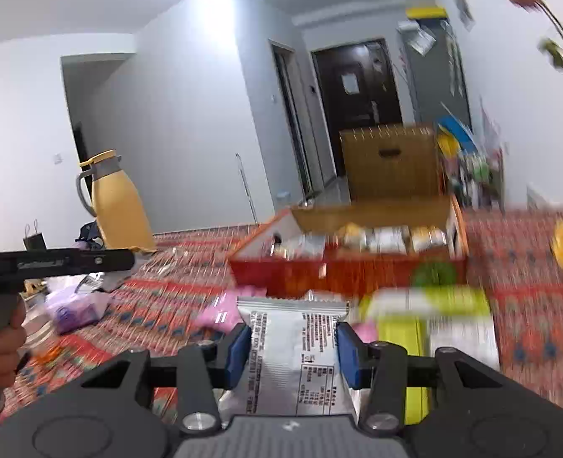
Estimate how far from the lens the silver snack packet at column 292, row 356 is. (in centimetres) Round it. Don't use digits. Twelve centimetres
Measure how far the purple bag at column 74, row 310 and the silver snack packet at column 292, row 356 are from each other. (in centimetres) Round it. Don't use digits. Fifty-two centimetres
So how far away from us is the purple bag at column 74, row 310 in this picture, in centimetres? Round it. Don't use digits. Forty-six centimetres
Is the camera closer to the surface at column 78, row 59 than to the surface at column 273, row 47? Yes
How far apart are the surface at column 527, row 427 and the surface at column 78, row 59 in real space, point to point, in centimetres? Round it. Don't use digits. Three hundred seventy-eight centimetres
